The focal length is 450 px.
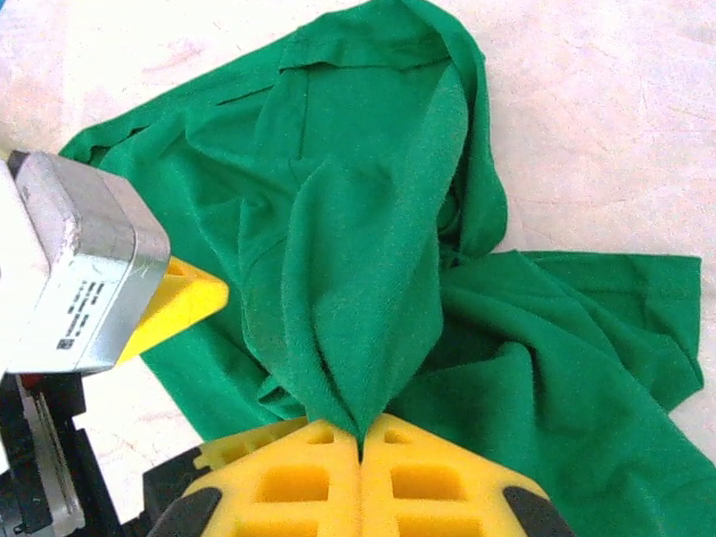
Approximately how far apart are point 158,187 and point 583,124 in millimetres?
300

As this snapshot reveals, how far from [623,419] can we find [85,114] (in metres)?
0.486

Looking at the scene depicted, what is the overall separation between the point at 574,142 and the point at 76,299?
26.6 centimetres

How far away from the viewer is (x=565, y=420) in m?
0.202

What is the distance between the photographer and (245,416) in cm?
27.7

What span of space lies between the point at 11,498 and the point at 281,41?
33.1 cm

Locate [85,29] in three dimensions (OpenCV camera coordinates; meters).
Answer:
(-0.278, -0.245, 0.451)

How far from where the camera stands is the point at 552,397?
0.664ft

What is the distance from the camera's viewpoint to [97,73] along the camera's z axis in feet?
1.407

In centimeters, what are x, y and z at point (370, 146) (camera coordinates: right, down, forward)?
(0.8, -8.2, 30.1)

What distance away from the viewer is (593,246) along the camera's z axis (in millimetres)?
249

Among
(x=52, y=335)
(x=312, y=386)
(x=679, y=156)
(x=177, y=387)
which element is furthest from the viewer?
(x=177, y=387)

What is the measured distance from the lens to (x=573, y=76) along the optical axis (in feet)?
0.906

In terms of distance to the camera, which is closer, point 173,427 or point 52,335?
point 52,335

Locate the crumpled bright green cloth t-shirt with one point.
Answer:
(370, 247)

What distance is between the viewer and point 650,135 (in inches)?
9.98

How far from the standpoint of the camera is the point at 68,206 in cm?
9.9

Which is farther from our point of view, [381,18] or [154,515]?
[381,18]
